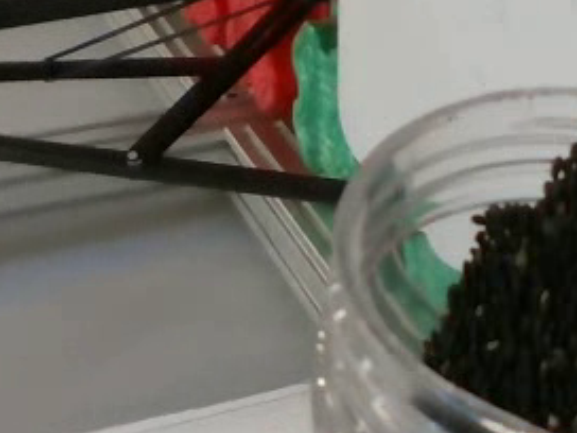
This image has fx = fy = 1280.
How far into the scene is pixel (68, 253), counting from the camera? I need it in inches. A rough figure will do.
42 inches.
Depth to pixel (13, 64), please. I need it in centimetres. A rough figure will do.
97 centimetres.
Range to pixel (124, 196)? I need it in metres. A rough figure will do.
1.11 metres.
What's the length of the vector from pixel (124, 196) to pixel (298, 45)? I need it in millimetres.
220 millimetres.
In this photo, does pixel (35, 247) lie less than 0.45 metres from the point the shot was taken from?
Nope.
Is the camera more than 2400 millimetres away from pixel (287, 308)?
Nope.
